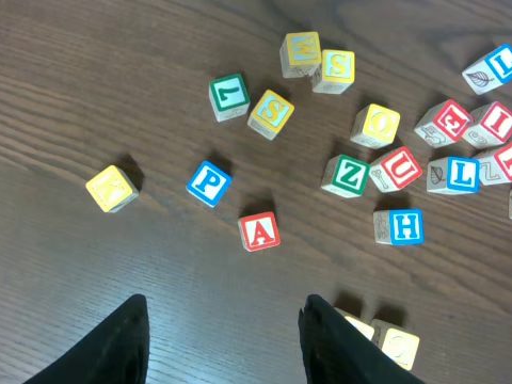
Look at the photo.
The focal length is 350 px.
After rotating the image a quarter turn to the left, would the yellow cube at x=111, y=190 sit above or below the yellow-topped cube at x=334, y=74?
Below.
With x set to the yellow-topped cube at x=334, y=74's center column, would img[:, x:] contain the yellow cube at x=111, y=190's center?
No.
